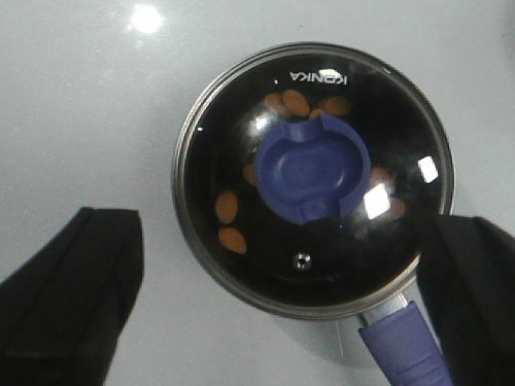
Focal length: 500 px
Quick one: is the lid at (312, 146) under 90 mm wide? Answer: no
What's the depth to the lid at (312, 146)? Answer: around 267 mm
